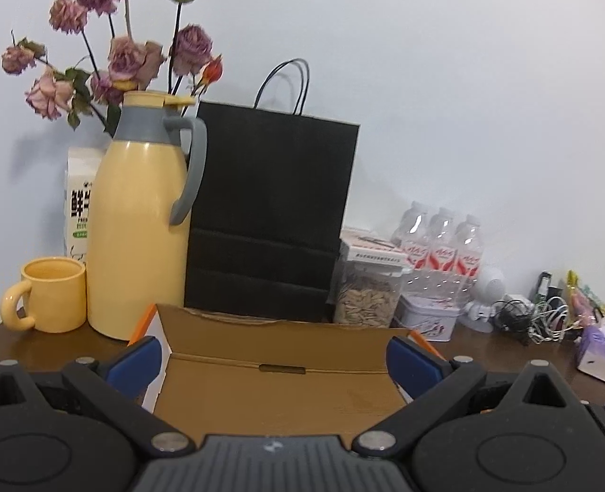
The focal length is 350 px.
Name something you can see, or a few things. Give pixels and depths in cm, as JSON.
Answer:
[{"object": "yellow mug", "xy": [47, 294], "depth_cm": 35.2}, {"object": "black paper bag", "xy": [271, 215], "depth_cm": 53.8}, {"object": "milk carton", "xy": [80, 200], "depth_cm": 43.6}, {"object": "yellow thermos jug", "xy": [134, 229], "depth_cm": 37.6}, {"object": "tin", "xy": [430, 319], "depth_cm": 57.3}, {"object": "open cardboard box", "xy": [276, 384], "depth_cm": 39.1}]

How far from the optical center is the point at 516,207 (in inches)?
27.12

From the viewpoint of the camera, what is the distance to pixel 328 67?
59.3cm

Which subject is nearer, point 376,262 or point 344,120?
point 376,262

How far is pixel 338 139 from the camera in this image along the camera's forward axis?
0.512m

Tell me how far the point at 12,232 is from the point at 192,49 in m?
0.596

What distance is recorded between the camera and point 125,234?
37.4 centimetres

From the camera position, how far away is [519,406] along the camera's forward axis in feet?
0.209

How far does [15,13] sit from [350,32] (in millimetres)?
772

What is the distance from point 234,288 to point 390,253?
248 mm

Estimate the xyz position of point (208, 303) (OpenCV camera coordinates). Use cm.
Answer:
(-15.2, 9.3, 55.4)

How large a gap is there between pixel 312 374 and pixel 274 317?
0.160 m

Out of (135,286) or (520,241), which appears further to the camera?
(520,241)

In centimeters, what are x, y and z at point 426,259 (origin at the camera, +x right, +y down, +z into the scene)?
(23.6, 2.5, 64.0)

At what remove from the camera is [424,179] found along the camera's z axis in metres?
0.658

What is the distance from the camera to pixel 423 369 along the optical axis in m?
0.111

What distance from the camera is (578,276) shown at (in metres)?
0.712

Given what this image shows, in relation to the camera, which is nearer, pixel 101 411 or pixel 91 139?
pixel 101 411
